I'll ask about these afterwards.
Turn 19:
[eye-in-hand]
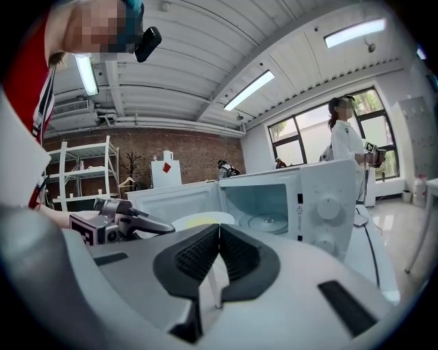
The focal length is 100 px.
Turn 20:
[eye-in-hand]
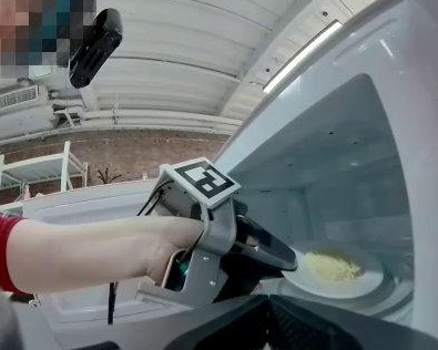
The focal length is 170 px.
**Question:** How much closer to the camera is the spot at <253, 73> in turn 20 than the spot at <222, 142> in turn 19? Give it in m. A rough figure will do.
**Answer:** 1.4 m.

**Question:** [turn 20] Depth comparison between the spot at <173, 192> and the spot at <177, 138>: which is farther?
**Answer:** The spot at <177, 138>.

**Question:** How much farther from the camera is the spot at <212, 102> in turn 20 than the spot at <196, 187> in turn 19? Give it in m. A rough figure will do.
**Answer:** 2.4 m.

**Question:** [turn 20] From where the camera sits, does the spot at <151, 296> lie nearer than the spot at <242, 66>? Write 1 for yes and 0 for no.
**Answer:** 1

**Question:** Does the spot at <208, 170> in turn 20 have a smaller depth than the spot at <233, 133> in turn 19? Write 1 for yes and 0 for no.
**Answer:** 1

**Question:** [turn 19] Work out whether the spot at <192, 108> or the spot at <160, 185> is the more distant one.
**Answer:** The spot at <192, 108>.

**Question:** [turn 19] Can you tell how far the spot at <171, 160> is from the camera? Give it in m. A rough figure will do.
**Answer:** About 1.8 m.

